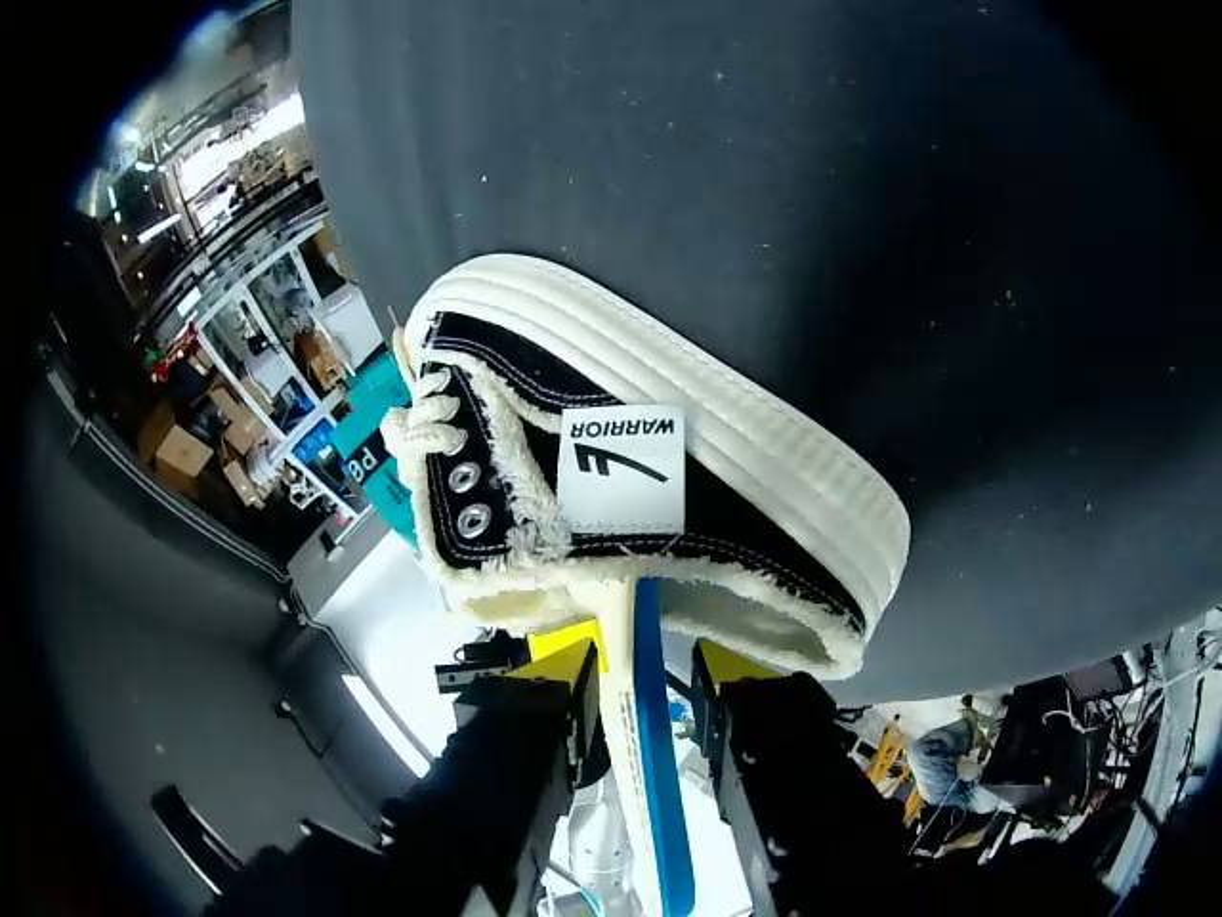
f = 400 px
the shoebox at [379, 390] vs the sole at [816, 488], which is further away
The shoebox

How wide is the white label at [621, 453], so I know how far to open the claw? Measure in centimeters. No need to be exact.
3cm

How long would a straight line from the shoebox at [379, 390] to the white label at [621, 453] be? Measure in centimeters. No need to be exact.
55cm

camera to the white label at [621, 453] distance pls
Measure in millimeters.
102mm

